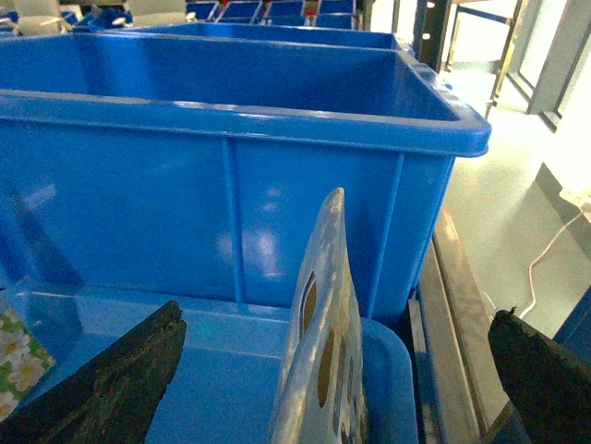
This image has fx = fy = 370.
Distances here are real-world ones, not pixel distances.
(1) How long would a straight line from pixel x=270, y=191 to pixel x=356, y=208 be?
Solution: 2.1 inches
(2) I want to know how far pixel x=270, y=191 is from the camera.
Solution: 8.8 inches
(3) Please tell me whether pixel x=250, y=376 or pixel x=339, y=161 is farther from the camera.
Solution: Pixel x=250, y=376
(4) Tell me whether pixel x=356, y=208 is closer to the camera than pixel x=114, y=362.
Solution: No
(5) What's the camera depth reading for pixel x=79, y=169?
Solution: 9.2 inches
